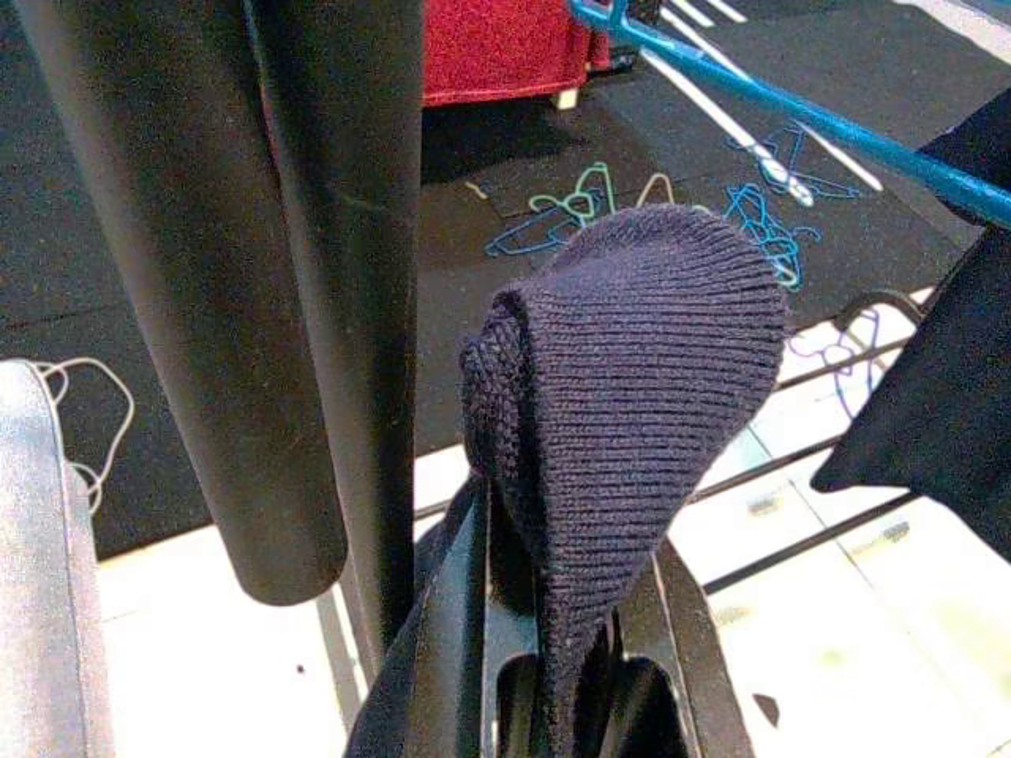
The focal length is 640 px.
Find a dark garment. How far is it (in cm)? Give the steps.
Position in the image: (616, 367)
Edges: (464, 394), (675, 508)
Apparent span = sqrt((675 - 464)^2 + (508 - 394)^2) = 240 px
True span: about 2.7 cm
Distance from the camera = focal length * true span / apparent span = 640 * 2.7 / 240 = 7.2 cm
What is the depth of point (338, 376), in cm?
8.1
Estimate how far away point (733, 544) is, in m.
0.950
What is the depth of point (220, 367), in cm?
8.3
